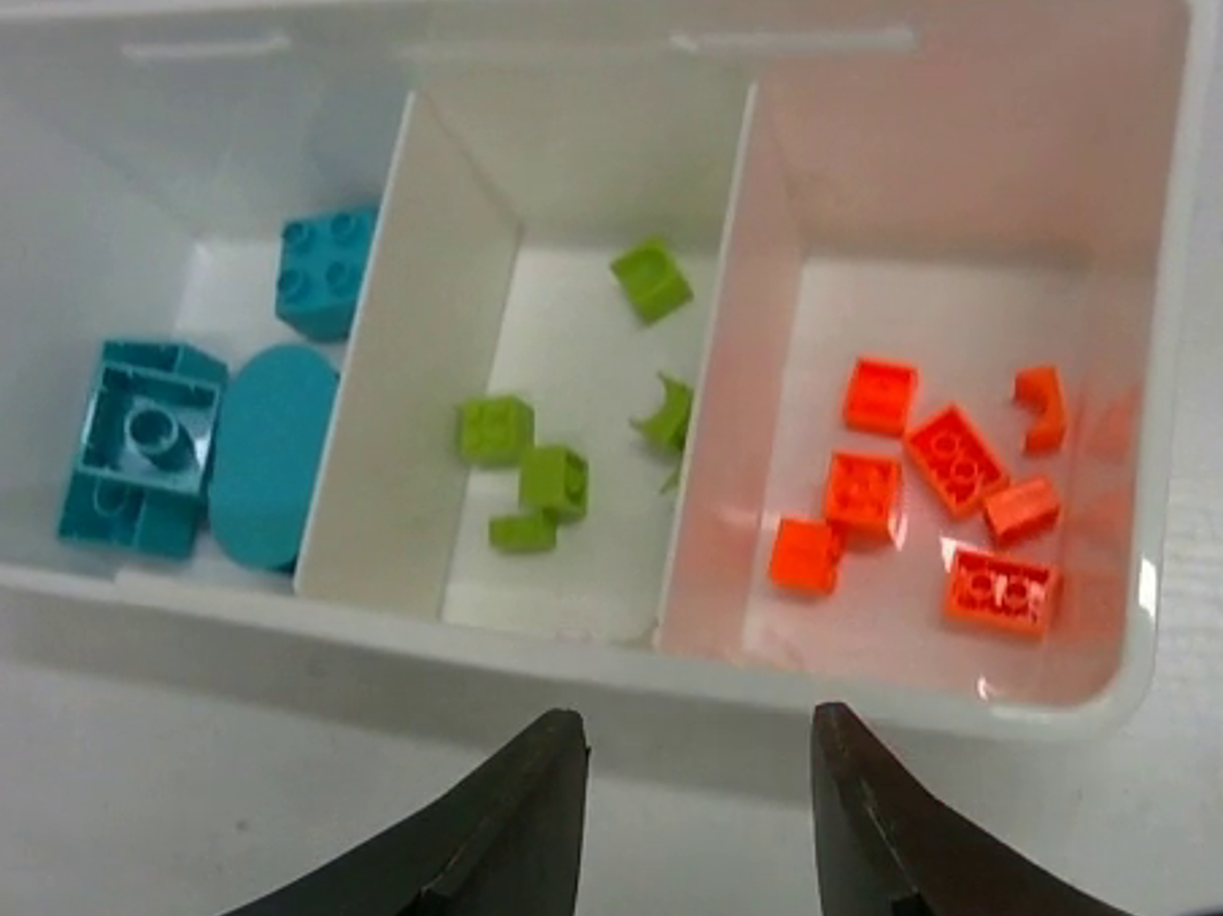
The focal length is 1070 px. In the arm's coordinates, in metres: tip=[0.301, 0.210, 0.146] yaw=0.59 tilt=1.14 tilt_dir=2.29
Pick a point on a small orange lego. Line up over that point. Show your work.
Small orange lego: pixel (881, 387)
Spot straight below the gripper: (848, 786)
Offset right in the picture ≈ 0.015 m
Offset up in the picture ≈ 0.097 m
Picture right, in the arm's axes = (cos(yaw), sin(yaw)) = (cos(0.59), sin(0.59)) = (0.831, 0.556)
Picture up, in the arm's axes = (-sin(yaw), cos(yaw)) = (-0.556, 0.831)
Move = offset right × picture right + offset up × picture up = 0.015 × (0.831, 0.556) + 0.097 × (-0.556, 0.831) = (-0.041, 0.089) m
New position = tip + move = (0.301, 0.210) + (-0.041, 0.089) = (0.260, 0.299) m
Length of the move = √((-0.041)² + 0.089²) = 0.098 m
Lined up to begin with (within 0.02 m)? 0.098 ≥ 0.02, so no
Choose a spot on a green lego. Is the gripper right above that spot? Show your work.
Green lego: pixel (654, 285)
Spot straight below the gripper: (848, 786)
Offset right in the picture ≈ -0.045 m
Offset up in the picture ≈ 0.134 m
Picture right, in the arm's axes = (cos(yaw), sin(yaw)) = (cos(0.59), sin(0.59)) = (0.831, 0.556)
Picture up, in the arm's axes = (-sin(yaw), cos(yaw)) = (-0.556, 0.831)
Move = offset right × picture right + offset up × picture up = -0.045 × (0.831, 0.556) + 0.134 × (-0.556, 0.831) = (-0.112, 0.086) m
New position = tip + move = (0.301, 0.210) + (-0.112, 0.086) = (0.189, 0.296) m
Length of the move = √((-0.112)² + 0.086²) = 0.141 m
Lined up (within 0.02 m)? 0.141 ≥ 0.02, so no
